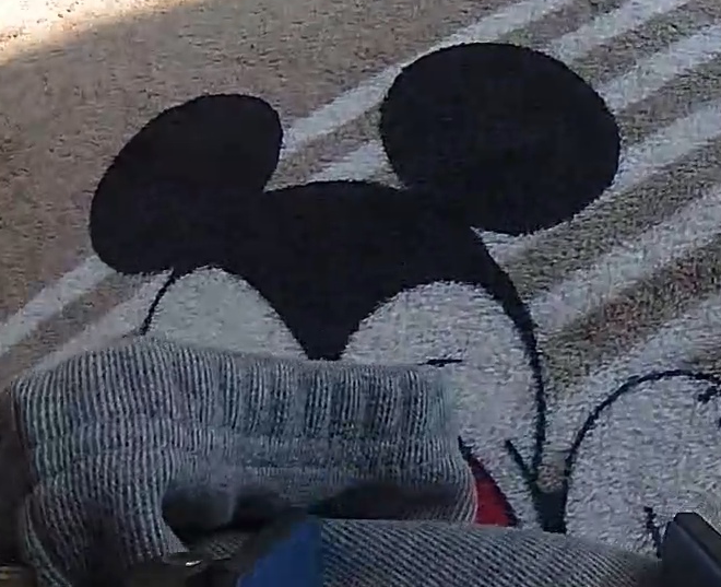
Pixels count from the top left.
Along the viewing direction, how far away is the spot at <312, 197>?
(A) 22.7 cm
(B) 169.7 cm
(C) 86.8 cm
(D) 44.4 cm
A

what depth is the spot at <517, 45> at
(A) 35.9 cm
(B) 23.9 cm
B

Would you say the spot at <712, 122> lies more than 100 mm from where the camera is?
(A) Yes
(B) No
A

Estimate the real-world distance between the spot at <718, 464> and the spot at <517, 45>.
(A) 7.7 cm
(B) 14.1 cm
B

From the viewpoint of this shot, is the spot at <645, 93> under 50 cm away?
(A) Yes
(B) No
A

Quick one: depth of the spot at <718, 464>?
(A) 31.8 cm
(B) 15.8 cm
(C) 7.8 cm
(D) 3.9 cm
B

